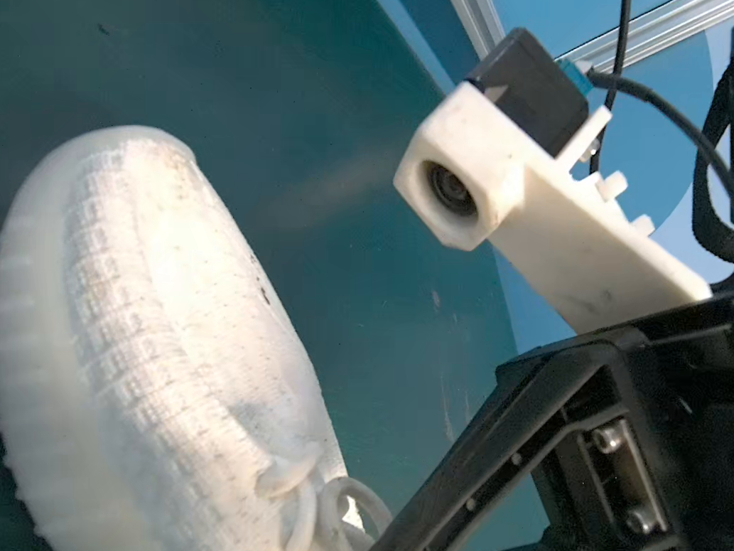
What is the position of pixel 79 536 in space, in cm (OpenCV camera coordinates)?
(-6.0, 5.2, 10.3)

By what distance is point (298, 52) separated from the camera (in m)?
0.297

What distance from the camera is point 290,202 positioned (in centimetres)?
24.1

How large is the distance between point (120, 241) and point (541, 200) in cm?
9.7

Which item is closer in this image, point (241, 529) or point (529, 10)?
point (241, 529)

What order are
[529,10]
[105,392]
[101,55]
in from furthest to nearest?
[529,10] > [101,55] > [105,392]

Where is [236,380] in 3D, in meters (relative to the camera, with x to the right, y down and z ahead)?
(-0.035, 0.028, 0.134)

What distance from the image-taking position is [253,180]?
0.725ft

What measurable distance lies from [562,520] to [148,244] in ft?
0.407

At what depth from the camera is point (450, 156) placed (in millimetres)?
114

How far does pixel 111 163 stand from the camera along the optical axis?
0.124 metres

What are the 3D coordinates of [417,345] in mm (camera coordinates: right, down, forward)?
(36, 47, 323)

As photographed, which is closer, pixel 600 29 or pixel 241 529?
pixel 241 529

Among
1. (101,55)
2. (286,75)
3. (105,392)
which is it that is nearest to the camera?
(105,392)

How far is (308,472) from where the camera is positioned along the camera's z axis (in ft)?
0.405

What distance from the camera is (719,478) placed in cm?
10.0

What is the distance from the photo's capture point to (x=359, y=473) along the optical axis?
0.219 m

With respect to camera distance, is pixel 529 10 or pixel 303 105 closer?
pixel 303 105

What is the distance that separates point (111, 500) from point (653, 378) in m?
0.129

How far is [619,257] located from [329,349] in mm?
144

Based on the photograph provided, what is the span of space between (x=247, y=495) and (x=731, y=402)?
0.378ft

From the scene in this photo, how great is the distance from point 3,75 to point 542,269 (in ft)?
0.485

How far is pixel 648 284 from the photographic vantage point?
11.9 centimetres
